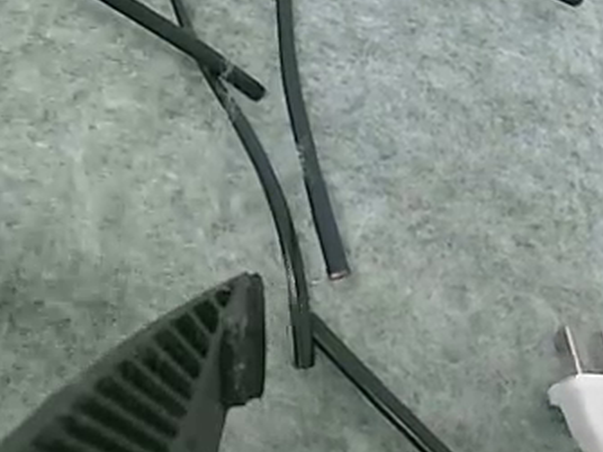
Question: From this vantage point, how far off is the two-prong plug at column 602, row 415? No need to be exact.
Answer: about 195 millimeters

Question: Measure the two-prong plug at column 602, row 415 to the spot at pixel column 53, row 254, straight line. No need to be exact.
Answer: about 135 millimeters

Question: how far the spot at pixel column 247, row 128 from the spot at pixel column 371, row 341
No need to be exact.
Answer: about 65 millimeters

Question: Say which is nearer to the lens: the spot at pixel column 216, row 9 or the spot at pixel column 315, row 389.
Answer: the spot at pixel column 315, row 389

